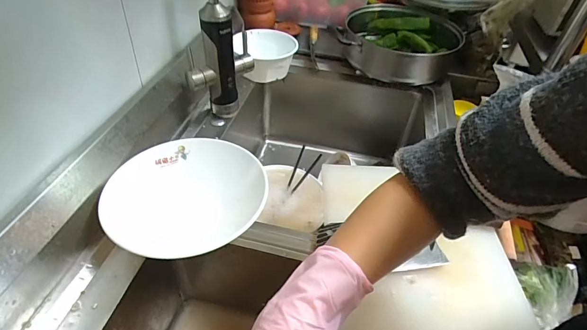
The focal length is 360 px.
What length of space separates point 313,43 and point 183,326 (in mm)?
777

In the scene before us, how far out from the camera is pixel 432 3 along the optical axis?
1.03 meters

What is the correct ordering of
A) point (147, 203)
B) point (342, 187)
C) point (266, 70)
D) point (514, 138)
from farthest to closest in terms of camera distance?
point (266, 70) → point (342, 187) → point (147, 203) → point (514, 138)

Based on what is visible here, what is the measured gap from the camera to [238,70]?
2.460 ft

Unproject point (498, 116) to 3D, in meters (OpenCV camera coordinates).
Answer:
(0.162, -0.038, 0.285)

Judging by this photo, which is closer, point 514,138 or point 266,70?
point 514,138

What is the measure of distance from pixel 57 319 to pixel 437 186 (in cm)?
47.7

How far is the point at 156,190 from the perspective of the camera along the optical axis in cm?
55.1

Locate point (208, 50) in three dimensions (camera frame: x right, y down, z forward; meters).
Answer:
(-0.163, -0.220, 0.690)

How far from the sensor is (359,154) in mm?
1044

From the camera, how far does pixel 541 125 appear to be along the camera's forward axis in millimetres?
242

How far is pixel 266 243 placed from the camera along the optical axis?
0.54m

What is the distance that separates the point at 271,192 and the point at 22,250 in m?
0.50

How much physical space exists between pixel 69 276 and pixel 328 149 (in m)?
0.73

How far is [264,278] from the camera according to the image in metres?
0.63

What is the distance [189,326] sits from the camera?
0.67 metres

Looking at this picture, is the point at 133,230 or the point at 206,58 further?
the point at 206,58

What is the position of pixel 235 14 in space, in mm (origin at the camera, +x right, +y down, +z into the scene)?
(-162, -423, 1016)

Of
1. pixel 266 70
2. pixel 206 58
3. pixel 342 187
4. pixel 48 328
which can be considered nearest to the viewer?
pixel 48 328

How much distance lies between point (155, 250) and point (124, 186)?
0.14 m

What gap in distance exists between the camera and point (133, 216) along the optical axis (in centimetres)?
50.0

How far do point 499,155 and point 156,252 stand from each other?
38.5 cm
